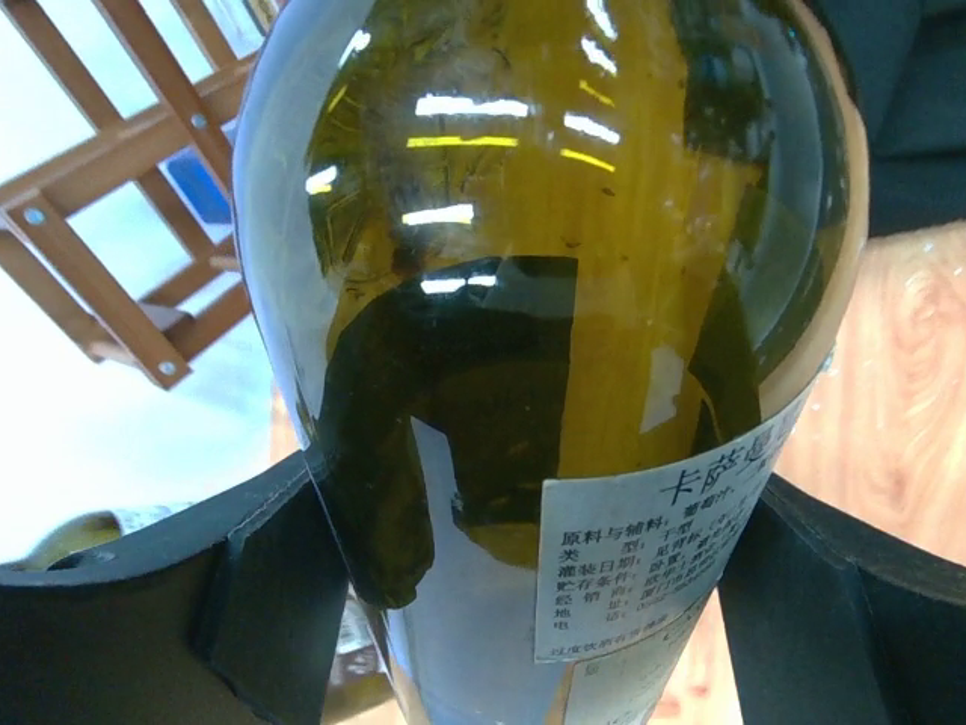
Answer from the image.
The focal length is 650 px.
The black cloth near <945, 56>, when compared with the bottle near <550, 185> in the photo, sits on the right.
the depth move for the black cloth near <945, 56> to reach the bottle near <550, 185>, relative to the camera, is closer
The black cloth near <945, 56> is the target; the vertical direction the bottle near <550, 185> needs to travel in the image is up.
